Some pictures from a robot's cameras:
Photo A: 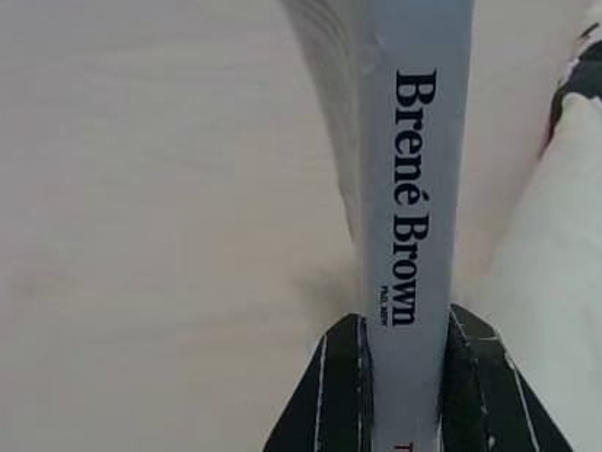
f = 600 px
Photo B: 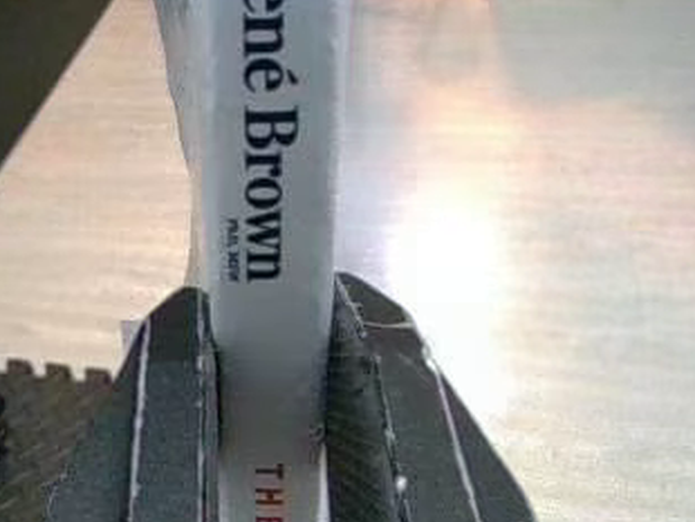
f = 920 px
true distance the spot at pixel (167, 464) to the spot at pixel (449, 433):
2.3 cm
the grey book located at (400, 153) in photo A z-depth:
7.3 cm
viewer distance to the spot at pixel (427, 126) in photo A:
7.1 cm
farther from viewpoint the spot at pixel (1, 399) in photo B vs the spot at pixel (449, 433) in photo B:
The spot at pixel (1, 399) in photo B
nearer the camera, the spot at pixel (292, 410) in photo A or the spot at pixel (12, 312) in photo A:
The spot at pixel (292, 410) in photo A
